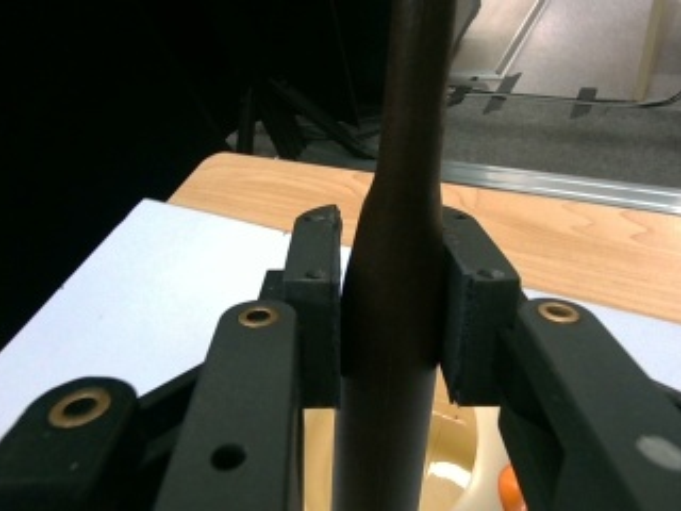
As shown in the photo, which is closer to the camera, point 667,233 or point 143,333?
point 667,233

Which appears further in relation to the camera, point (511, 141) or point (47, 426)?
point (511, 141)

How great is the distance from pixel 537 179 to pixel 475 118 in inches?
13.83

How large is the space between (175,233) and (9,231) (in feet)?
1.999

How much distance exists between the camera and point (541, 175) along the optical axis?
1255mm

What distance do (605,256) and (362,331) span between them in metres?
0.299

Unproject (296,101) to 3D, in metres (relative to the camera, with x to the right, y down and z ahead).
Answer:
(-0.130, -0.464, 1.392)

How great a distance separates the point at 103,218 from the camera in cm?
102.3

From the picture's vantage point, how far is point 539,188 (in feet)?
4.032

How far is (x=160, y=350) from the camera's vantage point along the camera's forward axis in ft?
1.191

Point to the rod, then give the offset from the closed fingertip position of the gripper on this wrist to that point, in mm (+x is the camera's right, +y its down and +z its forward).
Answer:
(399,265), offset (0, -7, -28)

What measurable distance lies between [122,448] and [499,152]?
143.5 centimetres

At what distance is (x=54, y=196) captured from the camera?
91.9 cm

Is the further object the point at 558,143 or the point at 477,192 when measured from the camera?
the point at 558,143

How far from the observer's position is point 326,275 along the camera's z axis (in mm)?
82

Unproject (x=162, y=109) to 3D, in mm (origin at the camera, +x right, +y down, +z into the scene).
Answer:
(-431, -354, 1124)

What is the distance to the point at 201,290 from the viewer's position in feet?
1.281

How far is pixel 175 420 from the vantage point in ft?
0.239
